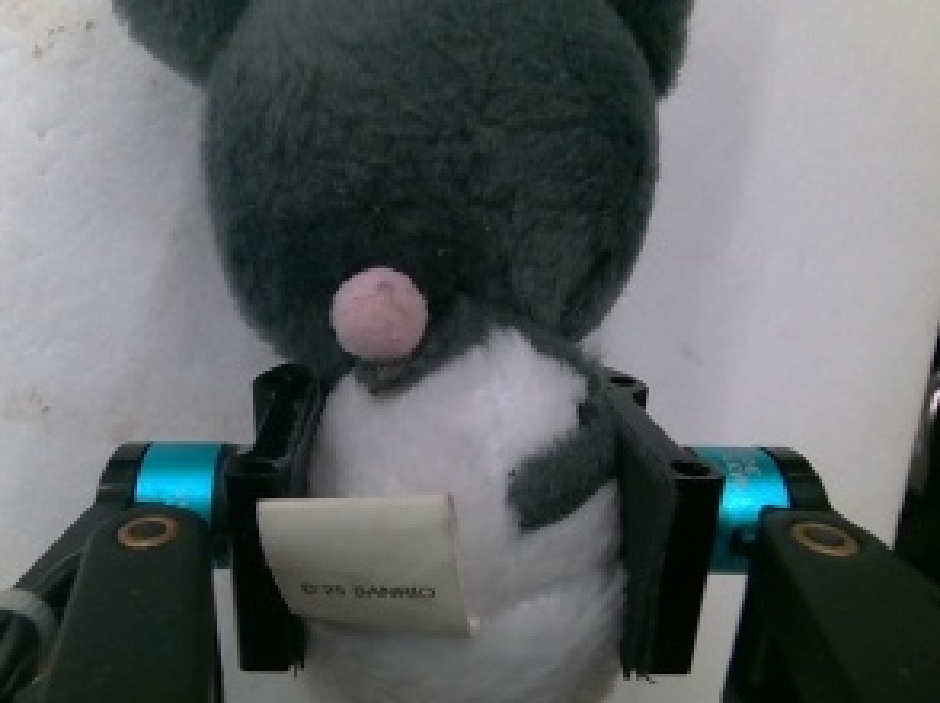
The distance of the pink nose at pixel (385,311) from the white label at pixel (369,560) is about 2.6 cm.
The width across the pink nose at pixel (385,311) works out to 1.0 cm.
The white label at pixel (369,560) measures 2.1 cm across.
